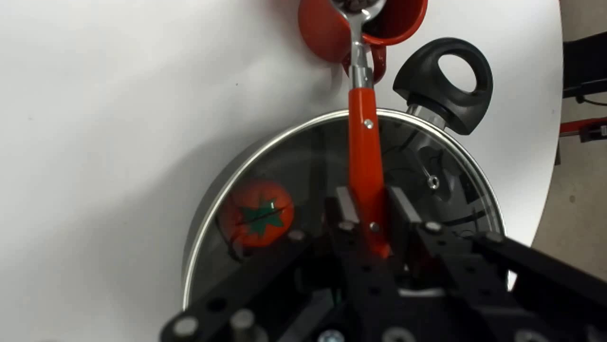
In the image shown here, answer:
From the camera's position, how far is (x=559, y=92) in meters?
0.461

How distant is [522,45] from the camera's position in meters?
0.436

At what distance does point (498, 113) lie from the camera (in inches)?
16.69

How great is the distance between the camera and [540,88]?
1.470 ft

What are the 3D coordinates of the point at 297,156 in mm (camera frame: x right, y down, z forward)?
(-5, -11, 259)

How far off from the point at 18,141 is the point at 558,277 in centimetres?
33.1

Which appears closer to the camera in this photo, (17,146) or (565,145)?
(17,146)

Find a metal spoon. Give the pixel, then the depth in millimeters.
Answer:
(364, 138), 175 millimeters

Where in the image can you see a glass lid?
(303, 162)

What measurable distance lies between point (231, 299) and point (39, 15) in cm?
29.1

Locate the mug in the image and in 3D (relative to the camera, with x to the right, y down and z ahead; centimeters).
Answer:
(322, 30), at (1.6, -11.9, 29.2)

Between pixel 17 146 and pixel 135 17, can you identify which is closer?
pixel 17 146

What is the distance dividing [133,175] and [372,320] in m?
0.261

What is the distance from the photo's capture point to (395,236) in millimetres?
156

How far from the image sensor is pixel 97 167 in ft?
0.906

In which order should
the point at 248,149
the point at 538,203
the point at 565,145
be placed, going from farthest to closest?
the point at 565,145, the point at 538,203, the point at 248,149

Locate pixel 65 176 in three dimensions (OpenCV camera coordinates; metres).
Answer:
(-0.184, 0.004, 0.269)

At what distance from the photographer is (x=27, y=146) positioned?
0.261m

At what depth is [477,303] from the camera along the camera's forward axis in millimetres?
86

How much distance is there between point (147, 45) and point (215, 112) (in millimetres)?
75
